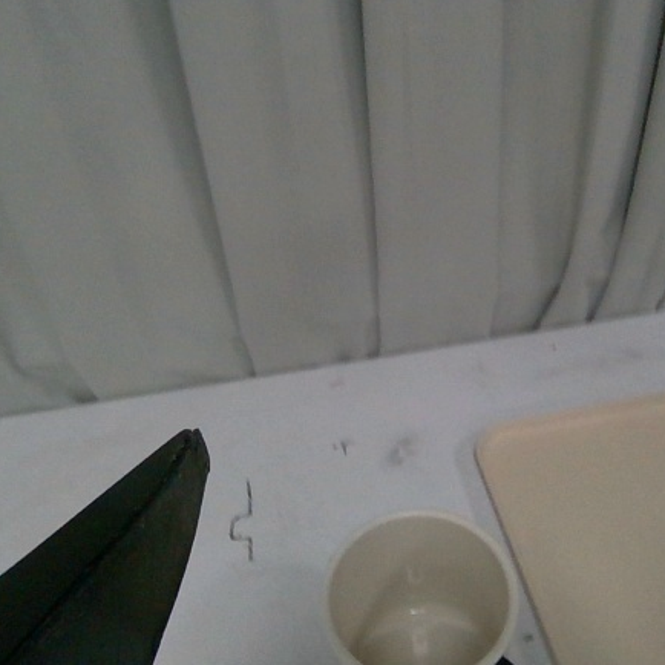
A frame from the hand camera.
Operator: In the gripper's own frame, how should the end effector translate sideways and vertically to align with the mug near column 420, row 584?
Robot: Right by 1.1 cm, down by 24.5 cm.
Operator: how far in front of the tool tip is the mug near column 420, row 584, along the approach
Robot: Approximately 14.7 cm.
